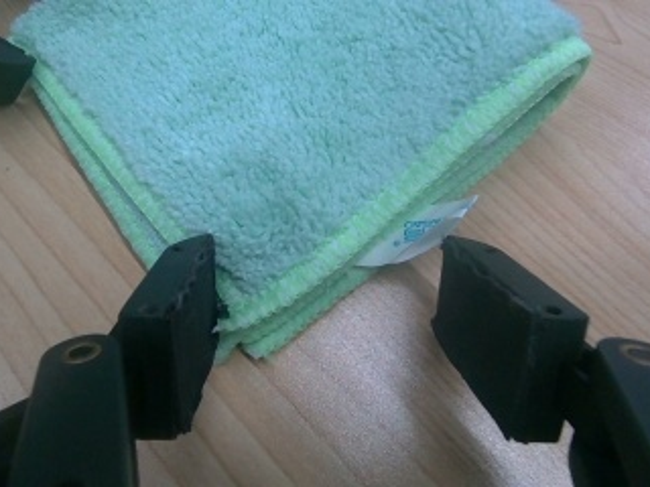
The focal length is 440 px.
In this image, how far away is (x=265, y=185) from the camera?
100 mm

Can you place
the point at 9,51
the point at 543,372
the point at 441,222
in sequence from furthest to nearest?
the point at 9,51 > the point at 441,222 > the point at 543,372

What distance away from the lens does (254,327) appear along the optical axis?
88mm

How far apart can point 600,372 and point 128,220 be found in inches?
4.21

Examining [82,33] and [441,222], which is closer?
[441,222]

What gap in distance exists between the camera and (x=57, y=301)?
4.27 inches

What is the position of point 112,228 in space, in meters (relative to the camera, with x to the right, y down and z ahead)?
(-0.059, -0.004, 0.118)

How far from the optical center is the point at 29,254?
0.113 meters

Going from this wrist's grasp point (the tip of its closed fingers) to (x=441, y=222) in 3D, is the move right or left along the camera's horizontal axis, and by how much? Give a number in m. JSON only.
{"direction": "right", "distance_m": 0.025}

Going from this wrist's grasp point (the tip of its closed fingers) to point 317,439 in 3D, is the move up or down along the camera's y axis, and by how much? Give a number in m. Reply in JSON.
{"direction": "down", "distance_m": 0.037}

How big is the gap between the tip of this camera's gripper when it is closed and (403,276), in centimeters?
2.1

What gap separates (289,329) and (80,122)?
80 millimetres

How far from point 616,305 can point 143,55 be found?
0.136m

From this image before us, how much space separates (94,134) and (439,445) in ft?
0.353

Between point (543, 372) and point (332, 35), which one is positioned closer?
point (543, 372)

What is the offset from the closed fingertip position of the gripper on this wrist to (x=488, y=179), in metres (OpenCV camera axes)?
(0.047, -0.025, 0.019)

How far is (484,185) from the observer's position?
0.429 ft

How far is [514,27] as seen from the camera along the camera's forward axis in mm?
112

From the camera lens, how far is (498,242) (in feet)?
0.402

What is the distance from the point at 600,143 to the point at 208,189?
4.68 inches

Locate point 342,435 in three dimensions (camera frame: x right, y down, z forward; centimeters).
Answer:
(0.4, 4.3, 9.9)

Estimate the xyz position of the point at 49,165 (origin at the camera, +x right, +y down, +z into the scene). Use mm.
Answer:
(-83, -24, 126)

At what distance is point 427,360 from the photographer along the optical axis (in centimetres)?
10.8

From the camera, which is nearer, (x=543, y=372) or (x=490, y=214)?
(x=543, y=372)

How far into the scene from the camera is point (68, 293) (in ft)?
0.359

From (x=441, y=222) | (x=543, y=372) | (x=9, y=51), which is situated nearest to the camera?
(x=543, y=372)
